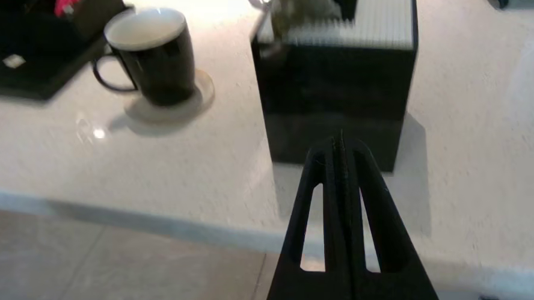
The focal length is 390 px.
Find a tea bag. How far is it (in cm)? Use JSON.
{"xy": [303, 5], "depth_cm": 28.9}
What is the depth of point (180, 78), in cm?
47.1
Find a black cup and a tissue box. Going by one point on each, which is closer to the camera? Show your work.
Black cup: pixel (129, 32), depth ≈ 45.8 cm
Tissue box: pixel (335, 71), depth ≈ 30.3 cm
Comparison: 30.3 < 45.8
Closer to the camera: tissue box
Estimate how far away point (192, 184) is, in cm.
41.3
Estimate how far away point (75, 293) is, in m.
1.257
